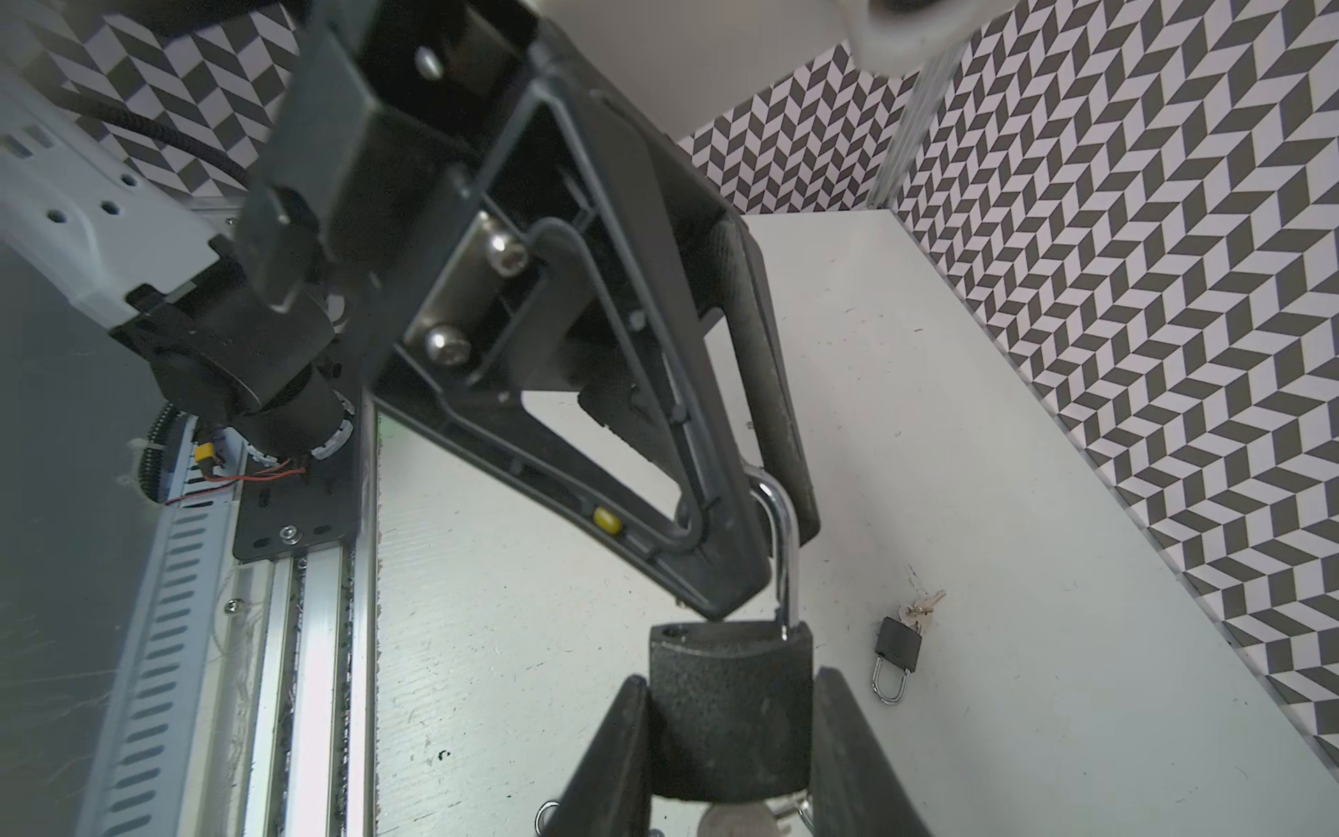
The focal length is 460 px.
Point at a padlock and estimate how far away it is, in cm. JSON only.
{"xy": [732, 672], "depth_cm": 8.2}
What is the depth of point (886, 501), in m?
0.46
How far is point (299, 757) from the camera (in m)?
0.27
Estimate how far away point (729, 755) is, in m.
0.08
